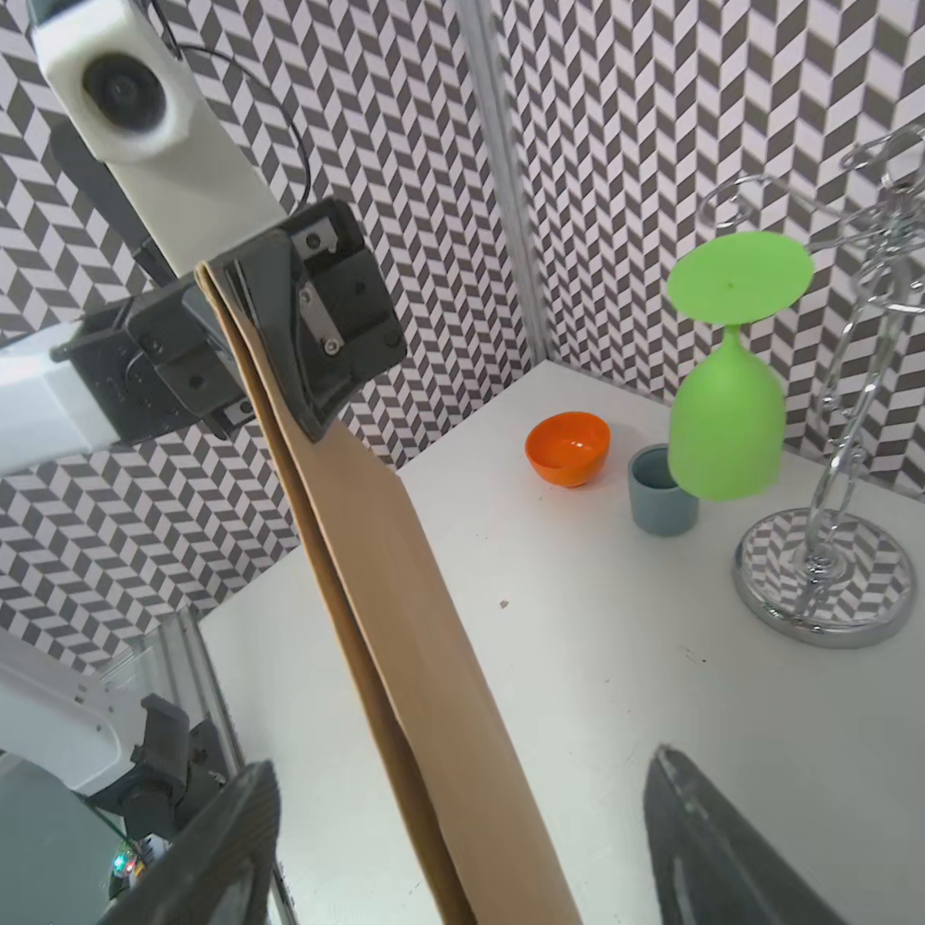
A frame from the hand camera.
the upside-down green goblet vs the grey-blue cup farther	the grey-blue cup
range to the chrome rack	480 mm
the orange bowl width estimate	108 mm
